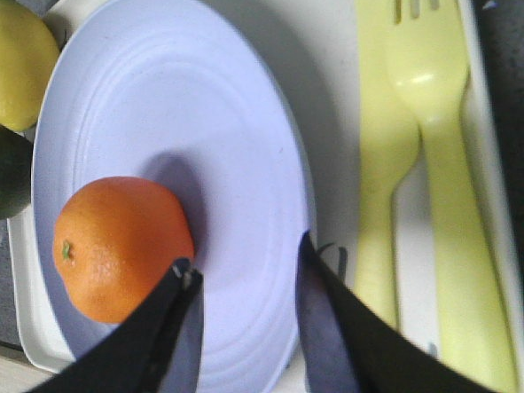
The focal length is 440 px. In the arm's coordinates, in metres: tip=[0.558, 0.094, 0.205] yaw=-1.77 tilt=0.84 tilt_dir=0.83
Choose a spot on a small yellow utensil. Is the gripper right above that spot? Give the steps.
Small yellow utensil: at (388, 127)
Where the gripper would land: (372, 256)
Error right in the picture ≈ 0.010 m
Error up in the picture ≈ 0.047 m
Picture right, in the arm's axes = (cos(yaw), sin(yaw)) = (cos(-1.77), sin(-1.77)) = (-0.198, -0.980)
Picture up, in the arm's axes = (-sin(yaw), cos(yaw)) = (0.980, -0.198)
Move = error right · picture right + error up · picture up = 0.010 · (-0.198, -0.980) + 0.047 · (0.980, -0.198) = (0.044, -0.019) m
New position = tip + move = (0.558, 0.094) + (0.044, -0.019) = (0.602, 0.075) m
Length of the move = √(0.044² + (-0.019)²) = 0.048 m
Lined up (within 0.02 m)? 0.048 ≥ 0.02, so no
